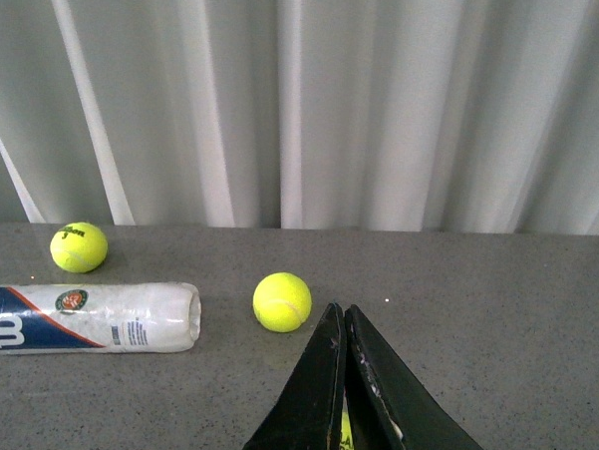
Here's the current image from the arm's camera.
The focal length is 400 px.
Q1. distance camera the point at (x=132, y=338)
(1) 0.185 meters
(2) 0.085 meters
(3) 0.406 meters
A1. (3) 0.406 meters

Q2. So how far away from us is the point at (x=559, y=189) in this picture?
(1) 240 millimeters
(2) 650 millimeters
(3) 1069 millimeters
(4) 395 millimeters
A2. (2) 650 millimeters

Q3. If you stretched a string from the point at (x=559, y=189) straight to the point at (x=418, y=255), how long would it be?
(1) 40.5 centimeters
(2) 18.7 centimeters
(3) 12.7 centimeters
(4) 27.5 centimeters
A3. (4) 27.5 centimeters

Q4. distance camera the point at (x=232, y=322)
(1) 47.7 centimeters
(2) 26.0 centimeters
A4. (1) 47.7 centimeters

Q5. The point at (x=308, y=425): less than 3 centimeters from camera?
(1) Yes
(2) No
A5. (2) No

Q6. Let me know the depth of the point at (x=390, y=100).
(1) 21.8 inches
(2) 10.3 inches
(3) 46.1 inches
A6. (1) 21.8 inches

